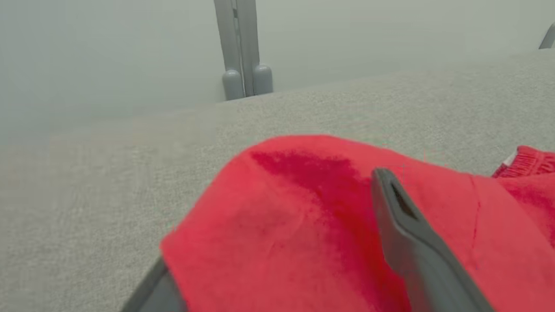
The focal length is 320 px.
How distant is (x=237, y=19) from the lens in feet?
2.055

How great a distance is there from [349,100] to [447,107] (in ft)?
0.364

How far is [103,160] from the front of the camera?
302 millimetres

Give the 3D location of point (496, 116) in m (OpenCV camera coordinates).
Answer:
(0.243, -0.044, 0.334)

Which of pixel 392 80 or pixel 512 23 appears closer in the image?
pixel 392 80

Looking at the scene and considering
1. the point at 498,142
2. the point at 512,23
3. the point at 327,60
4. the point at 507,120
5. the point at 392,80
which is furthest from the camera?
the point at 512,23

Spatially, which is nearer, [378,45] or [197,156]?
[197,156]

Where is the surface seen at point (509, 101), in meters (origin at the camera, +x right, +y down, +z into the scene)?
(0.278, -0.066, 0.358)

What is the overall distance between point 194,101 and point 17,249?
50.7cm

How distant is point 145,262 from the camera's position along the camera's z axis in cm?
22.2

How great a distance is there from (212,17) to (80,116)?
32.7 centimetres

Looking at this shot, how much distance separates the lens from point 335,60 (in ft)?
2.462

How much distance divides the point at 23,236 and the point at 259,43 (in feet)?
1.784

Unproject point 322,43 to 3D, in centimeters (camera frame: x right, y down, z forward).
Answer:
(10.2, -25.4, 70.9)

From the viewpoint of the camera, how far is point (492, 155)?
0.944 feet

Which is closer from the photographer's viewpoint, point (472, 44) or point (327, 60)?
point (327, 60)

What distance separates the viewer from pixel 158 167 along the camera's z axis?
29.2 centimetres

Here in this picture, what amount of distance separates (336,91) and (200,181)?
20.8 centimetres

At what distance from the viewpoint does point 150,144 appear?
31.8 cm

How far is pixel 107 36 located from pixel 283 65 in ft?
1.132

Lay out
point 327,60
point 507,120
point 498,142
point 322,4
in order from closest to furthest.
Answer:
point 498,142, point 507,120, point 322,4, point 327,60

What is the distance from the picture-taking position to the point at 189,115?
0.358 meters

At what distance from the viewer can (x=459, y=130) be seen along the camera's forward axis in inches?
12.43
